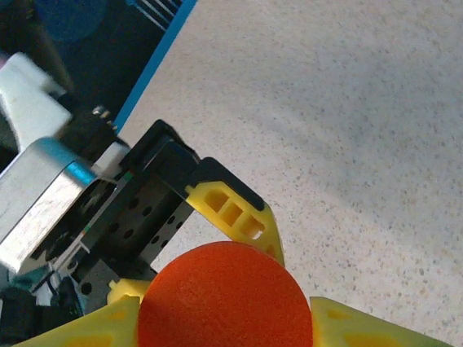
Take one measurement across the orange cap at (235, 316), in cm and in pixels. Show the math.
Physical size ≈ 4.4 cm
Edges: (139, 316), (310, 316)
Size in the image = 310 - 139 = 171 px
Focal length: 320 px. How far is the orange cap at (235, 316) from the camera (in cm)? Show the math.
Distance from the camera = focal length · physical size / size in the image = 320 · 4.4 / 171 = 8.2 cm
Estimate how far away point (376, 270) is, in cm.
28.1
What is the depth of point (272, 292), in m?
0.083
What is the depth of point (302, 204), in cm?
35.0
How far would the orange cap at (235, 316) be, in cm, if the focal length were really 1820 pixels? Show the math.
Distance from the camera = focal length · physical size / size in the image = 1820 · 4.4 / 171 = 46.8 cm
